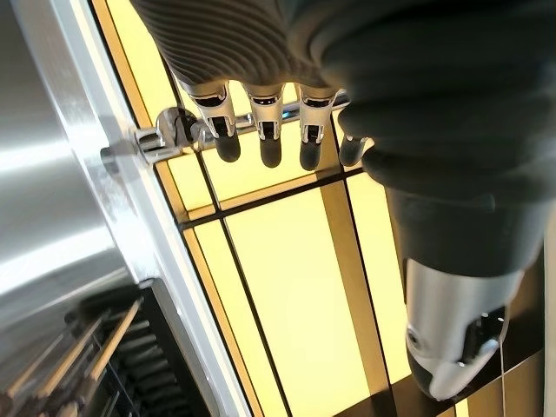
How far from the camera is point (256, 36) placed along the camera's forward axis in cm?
6.8

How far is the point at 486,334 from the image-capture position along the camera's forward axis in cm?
6.6

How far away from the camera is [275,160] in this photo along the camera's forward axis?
20.9cm

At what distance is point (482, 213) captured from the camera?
0.054 meters

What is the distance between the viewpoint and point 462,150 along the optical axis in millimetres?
51

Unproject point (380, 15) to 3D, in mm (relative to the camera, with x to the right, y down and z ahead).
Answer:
(17, -36, 47)

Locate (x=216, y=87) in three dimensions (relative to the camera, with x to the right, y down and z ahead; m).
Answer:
(-0.026, -0.053, 0.106)

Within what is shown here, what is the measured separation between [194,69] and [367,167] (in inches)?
2.40

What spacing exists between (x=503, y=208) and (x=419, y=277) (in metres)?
0.024

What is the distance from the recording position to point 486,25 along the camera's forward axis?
0.138ft

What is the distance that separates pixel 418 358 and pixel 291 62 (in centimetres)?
9.0

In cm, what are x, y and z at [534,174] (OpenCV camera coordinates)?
(4.5, -0.9, 4.9)

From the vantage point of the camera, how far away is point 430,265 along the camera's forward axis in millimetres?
64

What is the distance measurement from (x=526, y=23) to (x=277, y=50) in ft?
0.170

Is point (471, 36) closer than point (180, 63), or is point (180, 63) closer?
point (471, 36)

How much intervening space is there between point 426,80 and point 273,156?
15.7 centimetres

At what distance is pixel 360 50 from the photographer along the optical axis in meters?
0.052

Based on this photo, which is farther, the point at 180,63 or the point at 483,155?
the point at 180,63

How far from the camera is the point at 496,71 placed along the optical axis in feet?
0.147

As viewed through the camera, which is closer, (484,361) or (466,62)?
(466,62)
